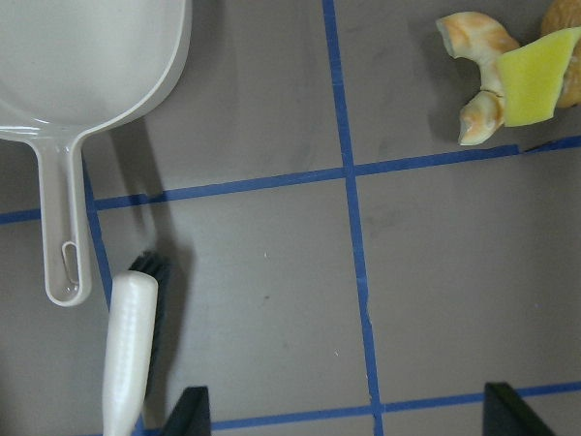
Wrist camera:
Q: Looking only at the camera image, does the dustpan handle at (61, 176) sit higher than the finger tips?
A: Yes.
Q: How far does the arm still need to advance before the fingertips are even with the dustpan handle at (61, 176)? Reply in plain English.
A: 20 centimetres more.
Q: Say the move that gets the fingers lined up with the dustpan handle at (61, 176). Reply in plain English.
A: Move the gripper 21 centimetres left and 8 centimetres up.
